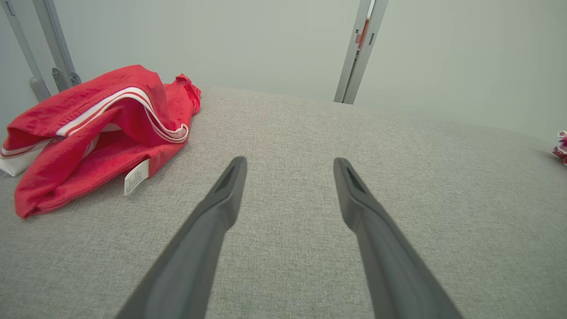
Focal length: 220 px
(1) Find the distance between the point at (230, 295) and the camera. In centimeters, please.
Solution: 16.2 cm.
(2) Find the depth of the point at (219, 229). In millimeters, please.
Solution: 75 mm.
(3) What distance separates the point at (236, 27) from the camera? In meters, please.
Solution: 0.677 m.
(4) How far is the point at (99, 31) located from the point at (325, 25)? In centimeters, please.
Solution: 74.5 cm.
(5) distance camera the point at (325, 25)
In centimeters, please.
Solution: 66.6 cm.
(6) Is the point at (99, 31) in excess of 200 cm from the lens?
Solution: No.
